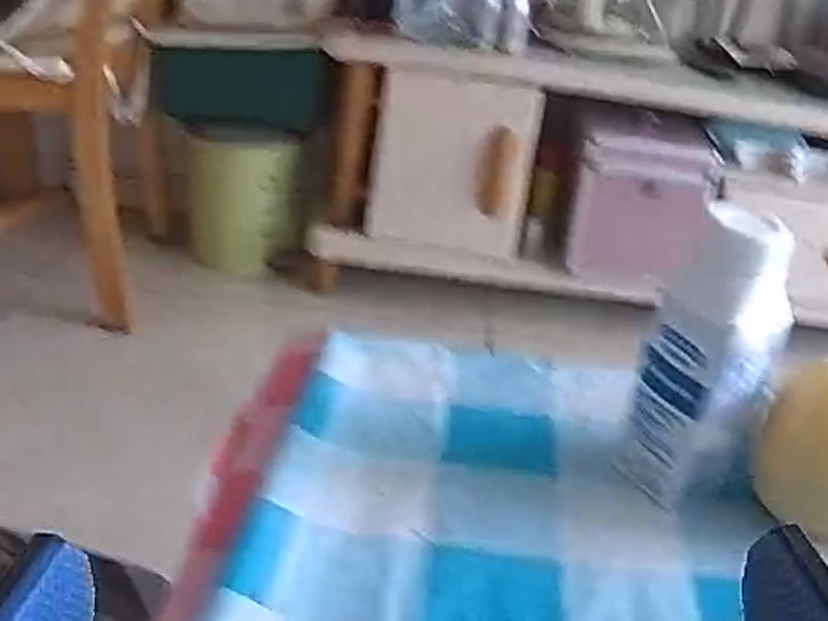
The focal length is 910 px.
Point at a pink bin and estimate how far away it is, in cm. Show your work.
Pixel: (643, 178)
Opposite edges: (630, 281), (654, 118)
Apparent span = √((654 - 630)² + (281 - 118)²) = 165 px
Real span ≈ 26.1 cm
Depth = focal length · real span / apparent span = 910 · 26.1 / 165 = 143.9 cm
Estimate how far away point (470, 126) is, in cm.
139.2
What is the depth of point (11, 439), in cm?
110.7
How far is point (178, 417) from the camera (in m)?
1.207
